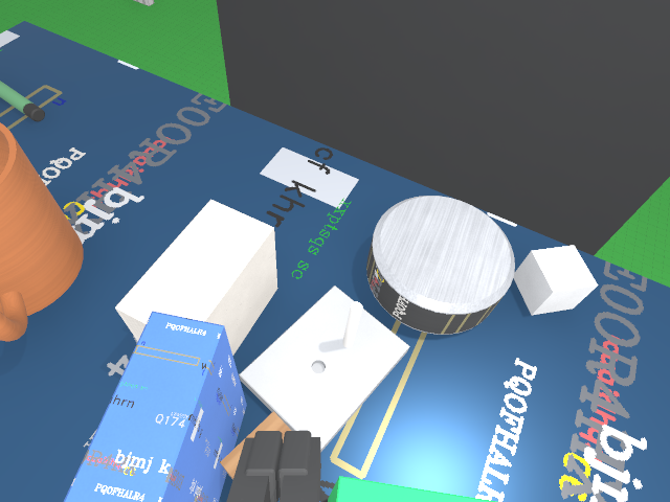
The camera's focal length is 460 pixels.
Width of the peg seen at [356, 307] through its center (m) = 0.006m
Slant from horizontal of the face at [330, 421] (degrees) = 0 degrees
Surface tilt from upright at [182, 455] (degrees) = 1 degree
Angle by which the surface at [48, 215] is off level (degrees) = 90 degrees
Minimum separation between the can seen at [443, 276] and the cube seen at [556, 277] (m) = 0.013m
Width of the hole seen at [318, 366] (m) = 0.008m
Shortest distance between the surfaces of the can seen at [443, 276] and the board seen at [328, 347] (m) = 0.010m
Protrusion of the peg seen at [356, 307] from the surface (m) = 0.043m
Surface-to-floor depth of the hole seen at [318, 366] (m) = 0.004m
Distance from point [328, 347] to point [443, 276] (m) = 0.075m
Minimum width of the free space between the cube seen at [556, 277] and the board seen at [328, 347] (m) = 0.086m
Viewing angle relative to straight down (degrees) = 35 degrees
